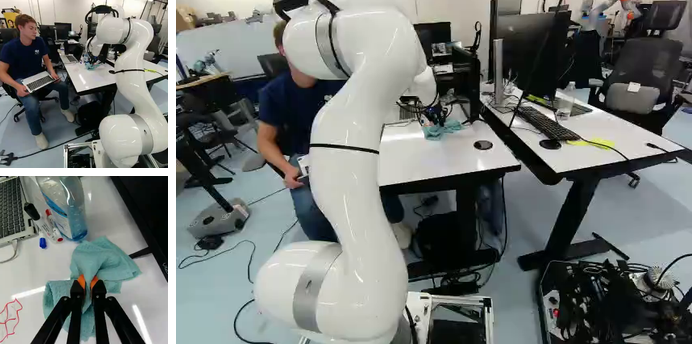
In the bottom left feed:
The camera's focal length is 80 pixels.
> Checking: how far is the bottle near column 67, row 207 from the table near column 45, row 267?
Roughly 16.0 cm
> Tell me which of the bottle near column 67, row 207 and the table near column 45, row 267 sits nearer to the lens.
The bottle
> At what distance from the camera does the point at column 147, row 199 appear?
Roughly 17.0 cm
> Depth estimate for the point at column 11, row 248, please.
Roughly 25.6 cm
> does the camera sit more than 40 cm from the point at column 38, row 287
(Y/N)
N
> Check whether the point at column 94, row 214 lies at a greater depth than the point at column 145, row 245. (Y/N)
Y
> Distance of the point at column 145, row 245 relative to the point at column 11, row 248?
Roughly 39.9 cm
